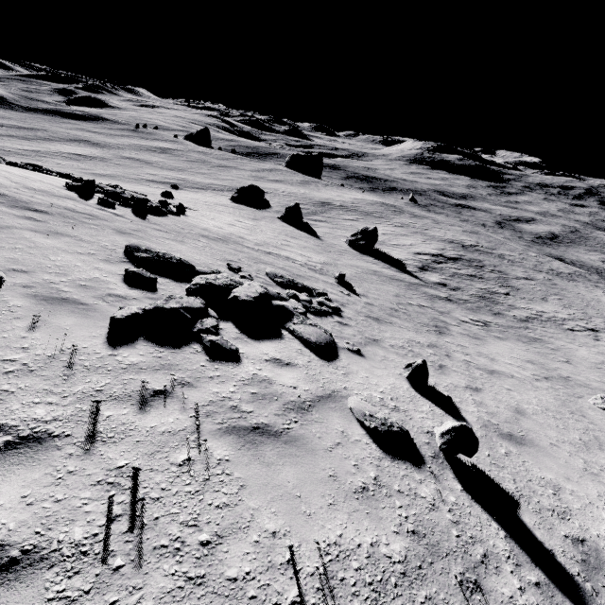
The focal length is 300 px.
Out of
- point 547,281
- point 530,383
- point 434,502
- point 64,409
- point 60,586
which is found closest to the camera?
point 60,586

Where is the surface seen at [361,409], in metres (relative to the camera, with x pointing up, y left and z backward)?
(-1.82, -1.00, -5.14)

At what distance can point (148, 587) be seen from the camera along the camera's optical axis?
87.4 inches

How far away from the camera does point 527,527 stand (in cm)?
431

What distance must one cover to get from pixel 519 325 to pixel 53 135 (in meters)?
93.9

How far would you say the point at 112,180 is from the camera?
126 ft

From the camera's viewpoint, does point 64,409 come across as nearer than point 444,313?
Yes

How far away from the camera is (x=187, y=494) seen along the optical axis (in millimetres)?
2932

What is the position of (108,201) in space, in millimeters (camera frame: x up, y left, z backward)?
(4340, 8374, -13039)

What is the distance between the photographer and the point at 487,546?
3.74 m

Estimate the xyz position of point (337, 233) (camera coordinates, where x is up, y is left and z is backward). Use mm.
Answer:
(7275, -3613, -31672)

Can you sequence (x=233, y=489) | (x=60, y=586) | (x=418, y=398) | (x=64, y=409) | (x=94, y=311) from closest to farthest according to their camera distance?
(x=60, y=586) < (x=233, y=489) < (x=64, y=409) < (x=94, y=311) < (x=418, y=398)

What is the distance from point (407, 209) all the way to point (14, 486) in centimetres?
6479

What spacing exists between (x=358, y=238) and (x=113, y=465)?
26365mm

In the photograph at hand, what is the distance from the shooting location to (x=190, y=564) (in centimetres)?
243

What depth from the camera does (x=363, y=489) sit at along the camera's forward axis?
3795 mm

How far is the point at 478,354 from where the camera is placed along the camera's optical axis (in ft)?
39.3

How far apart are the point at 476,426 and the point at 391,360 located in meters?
2.53

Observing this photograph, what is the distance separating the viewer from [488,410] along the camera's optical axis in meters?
7.51

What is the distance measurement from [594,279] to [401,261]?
29779 mm

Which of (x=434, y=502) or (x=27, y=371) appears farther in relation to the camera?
(x=434, y=502)

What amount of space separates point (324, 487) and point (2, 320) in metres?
4.96

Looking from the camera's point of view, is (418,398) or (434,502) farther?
(418,398)
